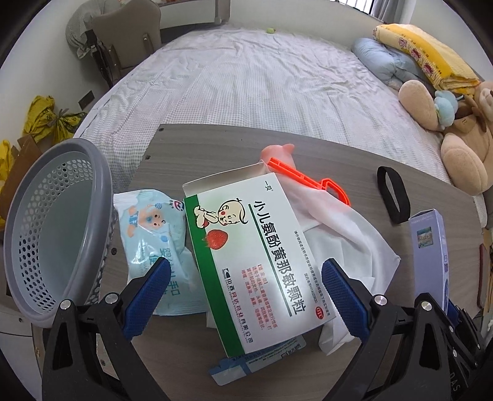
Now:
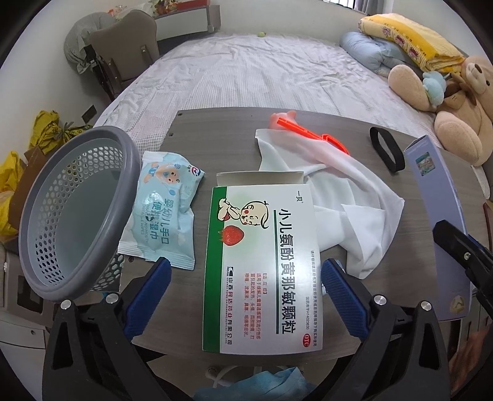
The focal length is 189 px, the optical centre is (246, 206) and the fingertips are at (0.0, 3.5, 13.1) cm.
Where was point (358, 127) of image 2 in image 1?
[364, 162]
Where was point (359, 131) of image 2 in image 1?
[365, 167]
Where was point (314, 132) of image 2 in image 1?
[312, 177]
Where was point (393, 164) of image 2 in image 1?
[396, 212]
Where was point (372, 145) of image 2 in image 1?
[377, 186]
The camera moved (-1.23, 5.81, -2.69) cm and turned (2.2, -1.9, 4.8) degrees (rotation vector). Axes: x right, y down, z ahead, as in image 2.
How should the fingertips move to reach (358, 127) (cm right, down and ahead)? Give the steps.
Same point in image 1: (364, 162)
Lens distortion: too large to triangulate
Depth by eye ≈ 24.2 cm
Right of the camera ≈ 17.6 cm
Down from the camera ≈ -12.4 cm
Offset = (right, down, depth) - fingertips = (17.6, -12.4, 24.2) - (0.0, 3.5, 13.1) = (17.6, -15.9, 11.1) cm
Would closing now pinch that exact spot? no
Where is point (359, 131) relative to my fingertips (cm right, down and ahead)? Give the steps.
Same point in image 1: (365, 167)
Lens distortion: too large to triangulate
Depth by eye ≈ 23.7 cm
Right of the camera ≈ 17.3 cm
Down from the camera ≈ -11.6 cm
Offset = (right, down, depth) - fingertips = (17.3, -11.6, 23.7) - (0.0, 3.5, 13.1) = (17.3, -15.1, 10.6) cm
Would closing now pinch that exact spot? no
